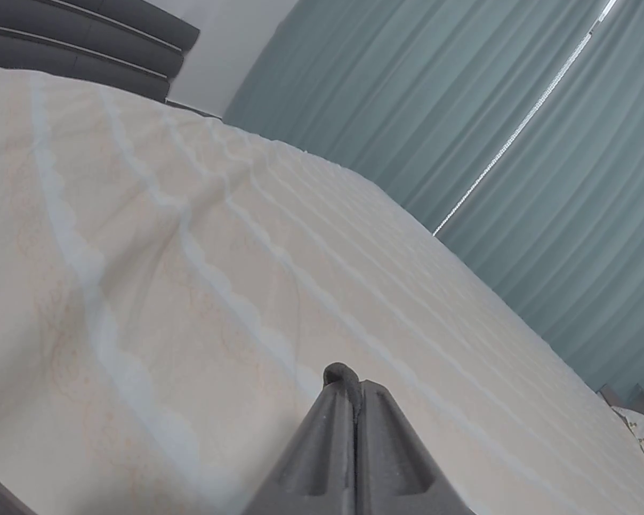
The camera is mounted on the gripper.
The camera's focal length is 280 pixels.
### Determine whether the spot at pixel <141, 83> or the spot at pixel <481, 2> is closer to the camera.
the spot at pixel <481, 2>

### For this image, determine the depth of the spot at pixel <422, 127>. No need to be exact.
approximately 4 ft

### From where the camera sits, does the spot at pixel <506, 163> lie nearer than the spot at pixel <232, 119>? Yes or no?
yes

